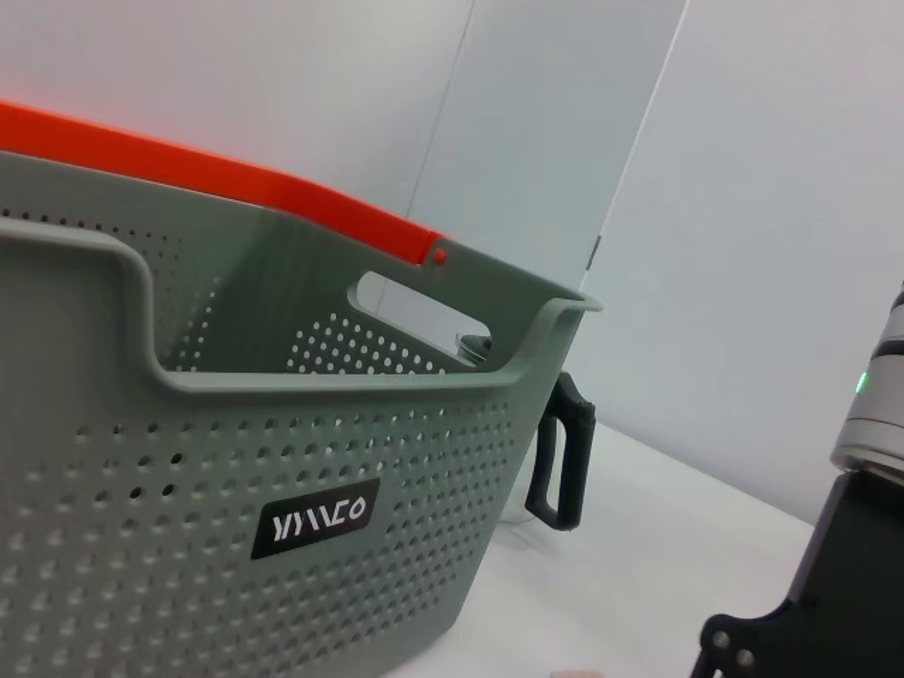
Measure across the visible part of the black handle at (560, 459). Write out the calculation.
Physical size ~ 10.1 cm
Edge pixels: (550, 526), (573, 385)
Size in the image = sqrt((573 - 550)**2 + (526 - 385)**2) = 143 px
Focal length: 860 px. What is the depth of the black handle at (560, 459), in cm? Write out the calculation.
Distance = focal length * physical size / size in the image = 860 * 10.1 / 143 = 60.7 cm
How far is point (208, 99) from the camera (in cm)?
51.3
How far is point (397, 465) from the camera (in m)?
0.339
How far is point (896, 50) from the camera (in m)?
0.866
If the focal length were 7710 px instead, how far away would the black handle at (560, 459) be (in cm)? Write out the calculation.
Distance = focal length * physical size / size in the image = 7710 * 10.1 / 143 = 544.6 cm
